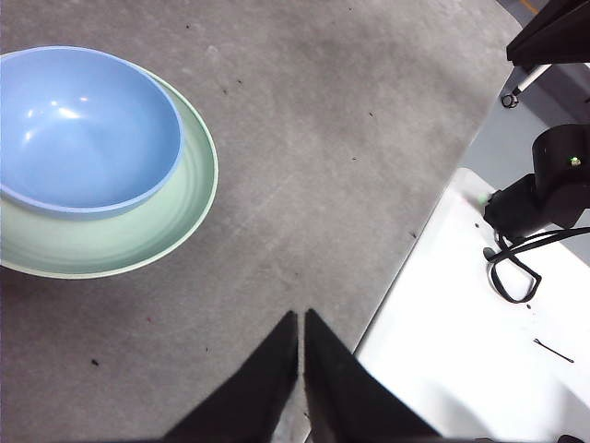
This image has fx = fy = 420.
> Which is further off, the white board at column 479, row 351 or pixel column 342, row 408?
the white board at column 479, row 351
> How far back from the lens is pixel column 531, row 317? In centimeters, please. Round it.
about 47 cm
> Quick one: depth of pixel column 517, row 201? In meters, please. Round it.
about 0.47 m
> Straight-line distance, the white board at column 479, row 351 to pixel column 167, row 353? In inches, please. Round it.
about 12 in
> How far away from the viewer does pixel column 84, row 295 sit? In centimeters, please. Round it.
about 30 cm
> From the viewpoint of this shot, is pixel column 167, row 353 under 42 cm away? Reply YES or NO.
YES
